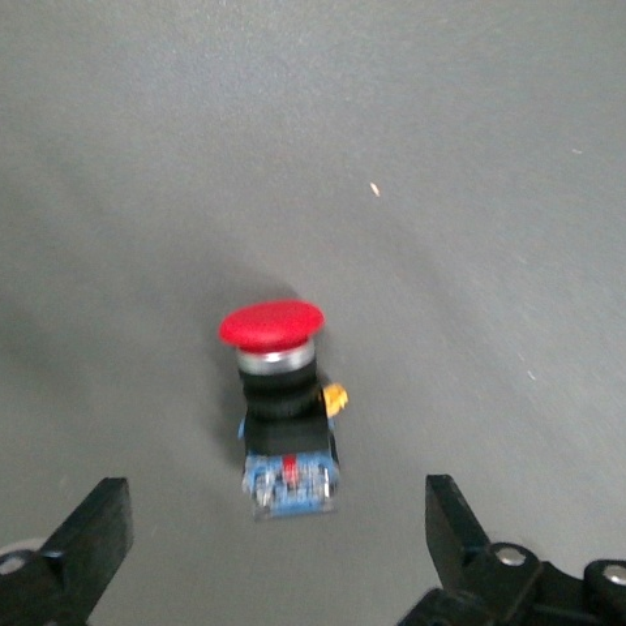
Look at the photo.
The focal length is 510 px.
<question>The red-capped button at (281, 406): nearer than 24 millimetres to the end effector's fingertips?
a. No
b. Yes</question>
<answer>a</answer>
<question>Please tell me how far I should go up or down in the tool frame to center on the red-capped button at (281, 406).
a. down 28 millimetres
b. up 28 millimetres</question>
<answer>b</answer>
